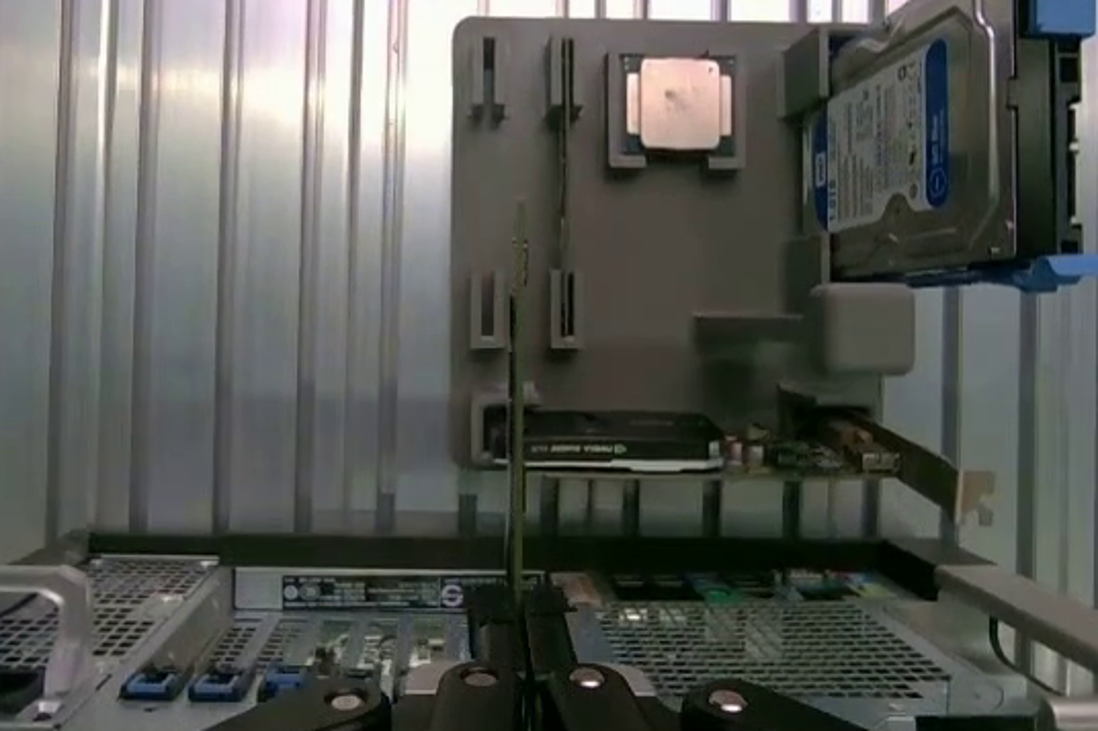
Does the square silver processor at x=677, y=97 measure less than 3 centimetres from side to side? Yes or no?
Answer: no
